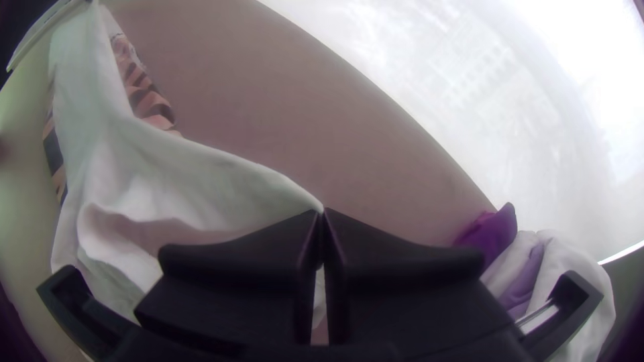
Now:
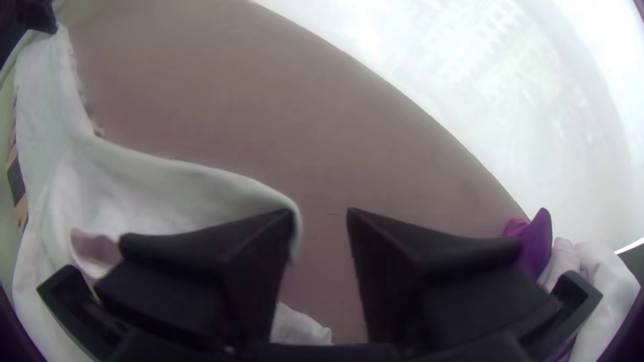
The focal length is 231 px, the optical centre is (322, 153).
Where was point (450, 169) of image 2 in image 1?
[433, 166]
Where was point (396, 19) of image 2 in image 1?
[403, 50]
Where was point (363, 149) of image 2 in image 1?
[373, 144]
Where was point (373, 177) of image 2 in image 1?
[378, 163]
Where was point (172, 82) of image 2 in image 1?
[234, 79]
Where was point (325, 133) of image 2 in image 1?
[348, 130]
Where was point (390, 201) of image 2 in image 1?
[389, 181]
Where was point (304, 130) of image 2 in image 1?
[334, 127]
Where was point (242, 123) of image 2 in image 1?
[291, 116]
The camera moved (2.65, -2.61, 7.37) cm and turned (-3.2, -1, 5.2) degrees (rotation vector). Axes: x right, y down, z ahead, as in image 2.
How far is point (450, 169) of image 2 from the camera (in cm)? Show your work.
Match in image 1: (433, 166)
Lens distortion: too large to triangulate
Depth by eye ≈ 18.6 cm
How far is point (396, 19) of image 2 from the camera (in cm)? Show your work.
Match in image 1: (403, 50)
Lens distortion: too large to triangulate
Depth by eye ≈ 27.1 cm
